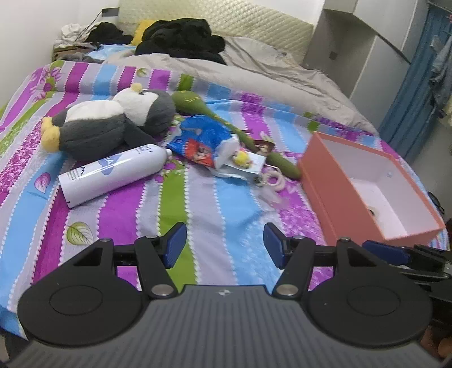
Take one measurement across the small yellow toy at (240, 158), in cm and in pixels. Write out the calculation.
Real size ≈ 4.1 cm
Endpoints: (235, 152), (249, 167)
Size in pixels = √((249 - 235)² + (167 - 152)²) = 21 px
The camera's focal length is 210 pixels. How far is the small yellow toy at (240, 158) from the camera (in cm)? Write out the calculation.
Distance = focal length × real size / size in pixels = 210 × 4.1 / 21 = 41.0 cm
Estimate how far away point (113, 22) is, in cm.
133.6
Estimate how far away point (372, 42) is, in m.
1.31
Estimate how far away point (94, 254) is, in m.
0.08
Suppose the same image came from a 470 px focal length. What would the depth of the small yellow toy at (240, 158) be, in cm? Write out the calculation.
Distance = focal length × real size / size in pixels = 470 × 4.1 / 21 = 91.8 cm
